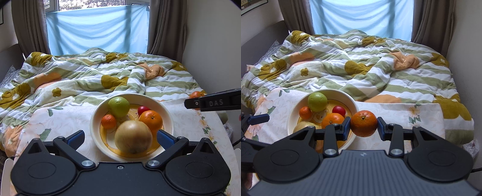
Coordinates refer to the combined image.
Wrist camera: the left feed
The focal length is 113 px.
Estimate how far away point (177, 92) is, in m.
0.656
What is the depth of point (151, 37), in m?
1.114
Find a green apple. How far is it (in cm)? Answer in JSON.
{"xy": [119, 107], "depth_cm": 26.5}
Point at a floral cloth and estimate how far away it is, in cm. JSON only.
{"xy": [63, 120], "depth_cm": 28.9}
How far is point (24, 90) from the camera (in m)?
0.638
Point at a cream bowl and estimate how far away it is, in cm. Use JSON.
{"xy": [96, 119], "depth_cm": 26.5}
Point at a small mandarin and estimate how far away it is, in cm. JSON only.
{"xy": [108, 121], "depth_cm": 25.3}
